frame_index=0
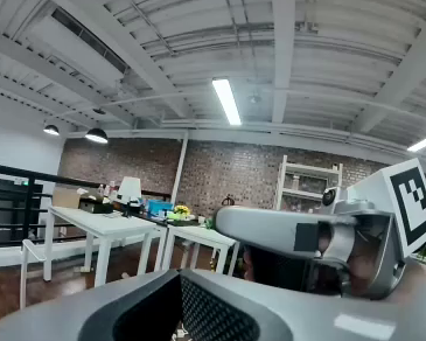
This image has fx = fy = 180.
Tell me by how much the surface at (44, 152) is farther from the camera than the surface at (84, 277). About 11.0 feet further away.
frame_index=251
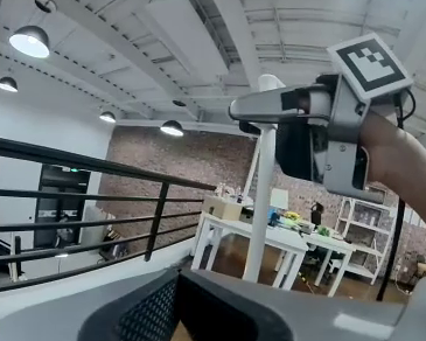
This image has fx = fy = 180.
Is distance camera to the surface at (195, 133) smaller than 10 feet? No.
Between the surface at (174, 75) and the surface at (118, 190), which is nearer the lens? Should be the surface at (174, 75).
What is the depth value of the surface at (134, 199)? Somewhere near 4.1 feet.
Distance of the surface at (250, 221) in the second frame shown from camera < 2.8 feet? No.
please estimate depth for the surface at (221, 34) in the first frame Approximately 6.4 feet.
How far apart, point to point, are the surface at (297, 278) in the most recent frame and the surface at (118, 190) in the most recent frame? They're about 19.6 feet apart.
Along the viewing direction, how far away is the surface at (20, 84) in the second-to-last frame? The surface at (20, 84) in the second-to-last frame sits about 8.7 feet away.
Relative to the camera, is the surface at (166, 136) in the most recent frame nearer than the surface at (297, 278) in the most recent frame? No.
